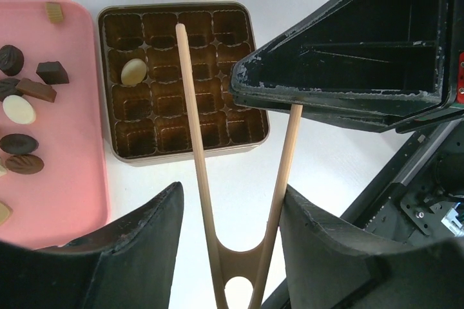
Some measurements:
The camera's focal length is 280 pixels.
Question: Does the left half of the photo contain less or more of the pink tray at <57, 199> than the right half?
Options: less | more
Answer: more

Question: Would you need to add to the pink tray at <57, 199>'s x-coordinate to reach the centre's x?
Options: no | yes
Answer: yes

